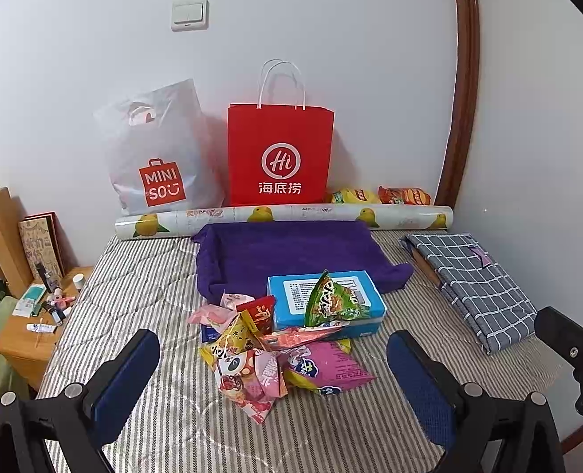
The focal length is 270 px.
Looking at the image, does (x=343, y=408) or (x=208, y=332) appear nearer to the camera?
(x=343, y=408)

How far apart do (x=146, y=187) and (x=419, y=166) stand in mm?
785

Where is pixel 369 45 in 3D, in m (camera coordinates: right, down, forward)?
(0.216, -0.513, 0.577)

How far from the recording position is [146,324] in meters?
0.356

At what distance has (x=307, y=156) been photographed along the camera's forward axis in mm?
585

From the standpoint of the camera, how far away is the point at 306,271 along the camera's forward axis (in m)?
0.499

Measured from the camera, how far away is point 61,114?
0.481 metres

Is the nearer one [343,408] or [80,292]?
[343,408]

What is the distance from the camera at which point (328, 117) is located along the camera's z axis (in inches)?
21.65

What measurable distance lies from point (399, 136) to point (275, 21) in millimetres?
471

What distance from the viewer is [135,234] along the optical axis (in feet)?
1.729

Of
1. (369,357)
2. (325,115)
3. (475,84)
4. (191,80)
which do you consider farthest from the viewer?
(475,84)

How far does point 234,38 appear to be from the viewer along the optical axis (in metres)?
0.515

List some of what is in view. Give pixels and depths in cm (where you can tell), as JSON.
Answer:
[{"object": "purple cloth tray", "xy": [287, 252], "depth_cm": 55.0}, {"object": "red paper bag", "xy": [278, 154], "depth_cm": 57.1}, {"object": "folded checked cloth", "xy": [469, 279], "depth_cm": 47.7}, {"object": "wooden nightstand", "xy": [20, 340]}, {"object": "green packet", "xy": [334, 301], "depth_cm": 30.6}, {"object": "blue box", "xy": [363, 301]}]

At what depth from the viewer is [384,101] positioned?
66.8 cm

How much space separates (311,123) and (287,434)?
554mm

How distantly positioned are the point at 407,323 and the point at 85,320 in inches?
20.97

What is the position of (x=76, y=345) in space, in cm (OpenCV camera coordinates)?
(-32.3, 16.1, 29.1)
